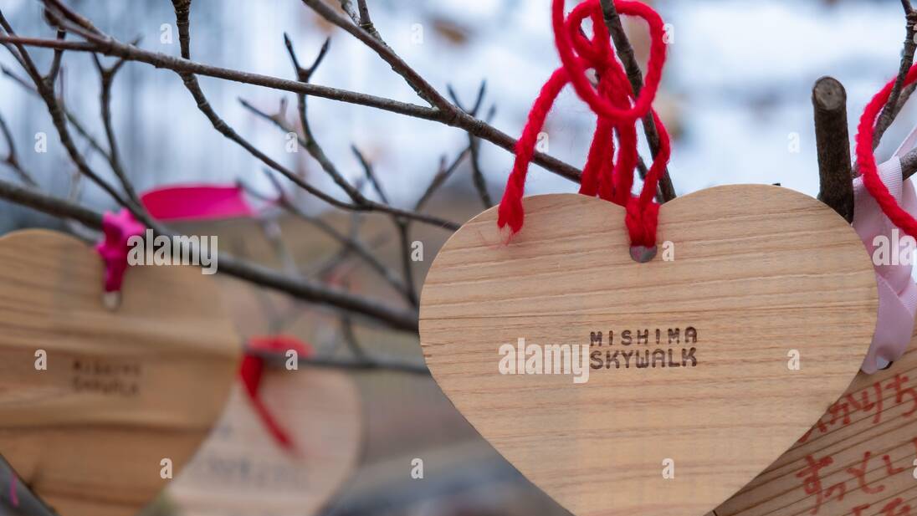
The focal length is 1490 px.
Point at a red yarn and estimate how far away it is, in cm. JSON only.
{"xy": [258, 372], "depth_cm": 45.7}
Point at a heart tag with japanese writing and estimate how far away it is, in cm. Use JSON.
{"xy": [648, 346], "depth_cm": 26.8}
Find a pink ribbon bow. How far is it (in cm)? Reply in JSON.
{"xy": [895, 255], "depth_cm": 28.0}
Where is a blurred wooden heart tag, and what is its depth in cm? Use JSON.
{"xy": [913, 460], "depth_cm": 28.6}
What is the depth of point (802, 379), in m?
0.27
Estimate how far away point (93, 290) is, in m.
0.34
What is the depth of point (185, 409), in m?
0.35
